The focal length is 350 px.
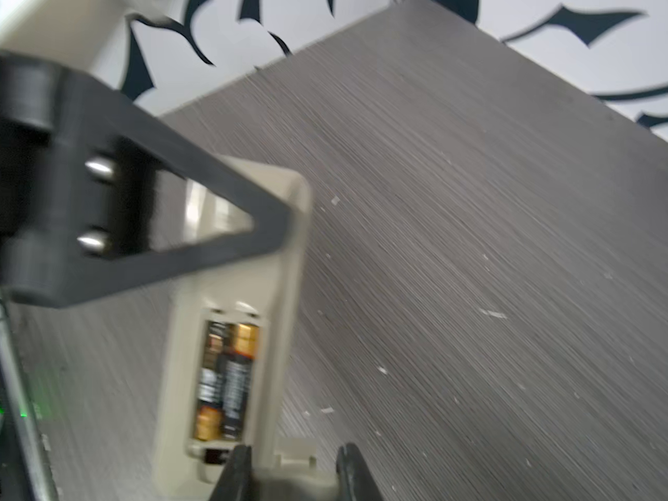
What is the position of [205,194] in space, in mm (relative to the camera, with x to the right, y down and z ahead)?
(-49, -20, 127)

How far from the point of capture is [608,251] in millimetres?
385

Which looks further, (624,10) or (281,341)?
(624,10)

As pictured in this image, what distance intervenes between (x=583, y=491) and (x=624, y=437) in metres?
0.056

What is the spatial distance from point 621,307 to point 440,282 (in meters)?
0.163

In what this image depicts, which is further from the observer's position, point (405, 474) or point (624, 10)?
point (624, 10)

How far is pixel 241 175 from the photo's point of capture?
121 mm

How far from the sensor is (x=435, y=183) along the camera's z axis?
41.4 centimetres

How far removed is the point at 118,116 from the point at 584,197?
46.3 cm

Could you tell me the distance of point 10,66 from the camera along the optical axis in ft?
0.280

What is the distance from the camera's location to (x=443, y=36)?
1.858ft

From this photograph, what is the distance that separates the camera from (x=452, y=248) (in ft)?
1.223

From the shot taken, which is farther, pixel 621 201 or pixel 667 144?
pixel 667 144

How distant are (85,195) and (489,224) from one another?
0.377 m

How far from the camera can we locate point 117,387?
27.8 cm

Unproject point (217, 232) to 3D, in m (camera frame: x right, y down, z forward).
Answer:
(-0.044, -0.006, 0.126)

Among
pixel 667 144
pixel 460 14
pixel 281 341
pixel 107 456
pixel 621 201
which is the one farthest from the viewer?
pixel 460 14

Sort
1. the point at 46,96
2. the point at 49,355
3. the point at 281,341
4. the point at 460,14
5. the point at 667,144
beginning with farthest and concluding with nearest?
the point at 460,14 → the point at 667,144 → the point at 49,355 → the point at 281,341 → the point at 46,96

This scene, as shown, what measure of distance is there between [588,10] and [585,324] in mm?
396

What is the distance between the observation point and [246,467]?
79mm

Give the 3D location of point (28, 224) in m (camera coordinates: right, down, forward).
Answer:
(-0.089, -0.007, 0.092)

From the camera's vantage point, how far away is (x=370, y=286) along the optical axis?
1.126 feet

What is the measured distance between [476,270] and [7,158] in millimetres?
358
